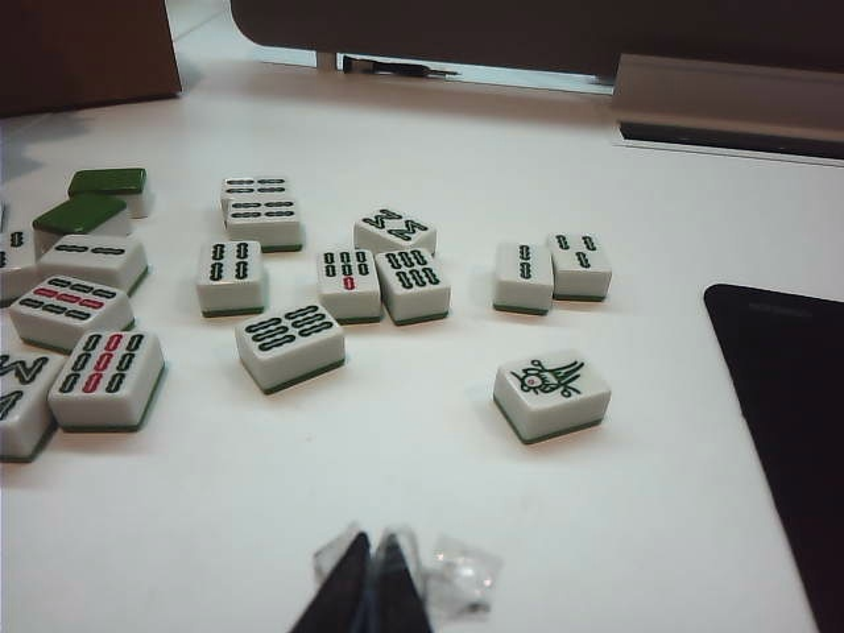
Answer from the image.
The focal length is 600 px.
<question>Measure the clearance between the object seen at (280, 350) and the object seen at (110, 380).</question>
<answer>~3 cm.</answer>
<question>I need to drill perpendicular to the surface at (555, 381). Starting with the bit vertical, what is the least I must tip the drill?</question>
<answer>~1 deg.</answer>
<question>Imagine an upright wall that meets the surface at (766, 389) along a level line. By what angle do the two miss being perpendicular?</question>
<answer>~1 deg.</answer>
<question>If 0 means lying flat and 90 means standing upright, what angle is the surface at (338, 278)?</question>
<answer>~0 deg.</answer>
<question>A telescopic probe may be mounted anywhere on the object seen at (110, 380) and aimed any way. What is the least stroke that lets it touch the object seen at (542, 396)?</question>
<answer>~15 cm.</answer>
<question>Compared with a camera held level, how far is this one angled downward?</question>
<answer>~37 deg.</answer>
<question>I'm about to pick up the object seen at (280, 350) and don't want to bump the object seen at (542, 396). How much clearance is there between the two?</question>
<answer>~8 cm.</answer>
